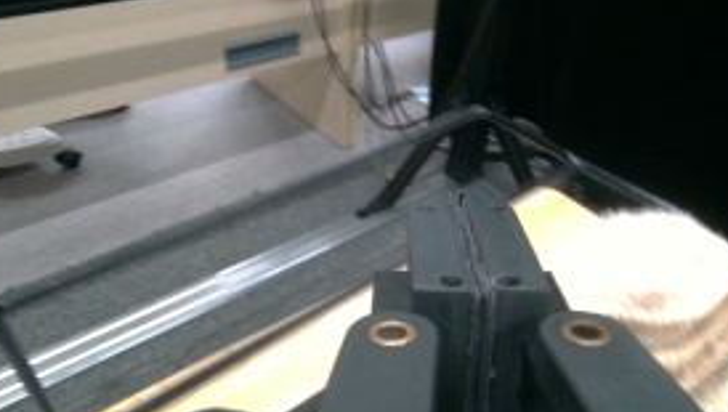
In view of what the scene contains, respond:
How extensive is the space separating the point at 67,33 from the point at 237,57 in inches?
15.13

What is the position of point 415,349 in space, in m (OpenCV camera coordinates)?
(0.006, 0.017, 0.067)

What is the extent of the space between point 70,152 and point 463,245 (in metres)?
1.743

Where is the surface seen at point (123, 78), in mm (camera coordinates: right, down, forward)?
(-529, -282, 1302)

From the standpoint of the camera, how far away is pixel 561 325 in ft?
0.233

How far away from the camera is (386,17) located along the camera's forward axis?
5.404 feet

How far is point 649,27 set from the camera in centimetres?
127.6

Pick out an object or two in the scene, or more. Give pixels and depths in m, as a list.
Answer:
- cloth (684, 288): 0.141 m

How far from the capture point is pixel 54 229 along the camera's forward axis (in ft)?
4.816

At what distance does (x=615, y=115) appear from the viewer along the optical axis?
1.415 meters

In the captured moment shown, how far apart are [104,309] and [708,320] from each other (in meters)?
1.341

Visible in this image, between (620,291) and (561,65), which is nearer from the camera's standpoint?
(620,291)

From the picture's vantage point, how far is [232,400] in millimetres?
447

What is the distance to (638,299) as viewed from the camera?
0.143 metres

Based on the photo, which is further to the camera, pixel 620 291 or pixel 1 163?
pixel 1 163

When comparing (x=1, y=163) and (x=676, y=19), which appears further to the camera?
(x=1, y=163)

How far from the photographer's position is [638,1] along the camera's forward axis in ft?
4.192

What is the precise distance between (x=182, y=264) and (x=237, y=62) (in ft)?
1.686
